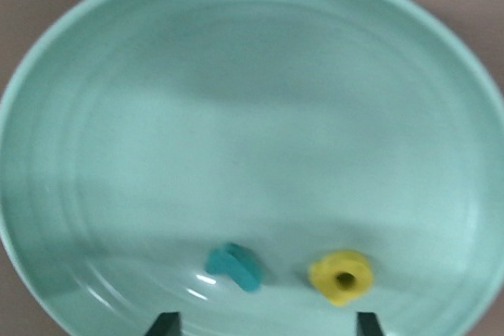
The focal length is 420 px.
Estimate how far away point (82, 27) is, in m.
0.128
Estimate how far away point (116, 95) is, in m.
0.155
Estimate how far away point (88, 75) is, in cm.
14.6
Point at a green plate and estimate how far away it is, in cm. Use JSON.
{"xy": [259, 178], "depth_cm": 17.4}
